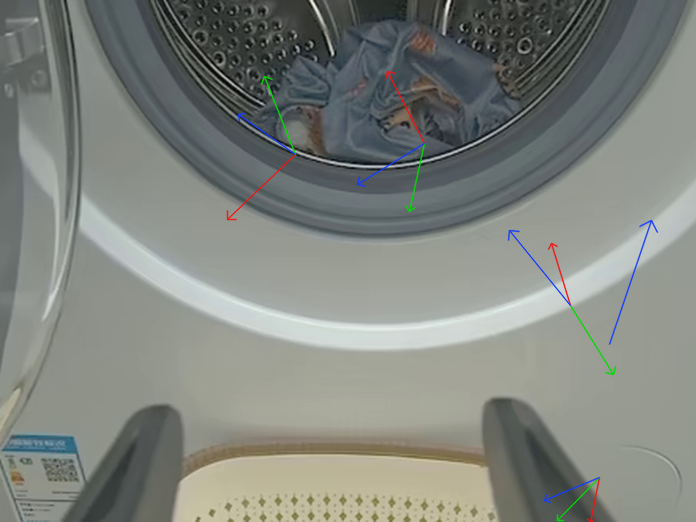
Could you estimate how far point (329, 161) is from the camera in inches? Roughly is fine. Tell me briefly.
Depth: 19 inches.
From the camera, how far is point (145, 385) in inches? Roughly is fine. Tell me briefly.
20 inches or so.
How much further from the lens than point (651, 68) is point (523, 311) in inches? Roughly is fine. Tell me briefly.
3 inches, approximately.
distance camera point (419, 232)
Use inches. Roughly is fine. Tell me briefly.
Roughly 18 inches.
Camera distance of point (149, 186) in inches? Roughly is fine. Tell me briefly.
Roughly 17 inches from the viewpoint.
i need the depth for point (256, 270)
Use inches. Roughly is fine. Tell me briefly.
Maybe 19 inches.
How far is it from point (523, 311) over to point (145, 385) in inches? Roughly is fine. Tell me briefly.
Around 10 inches, point to point.
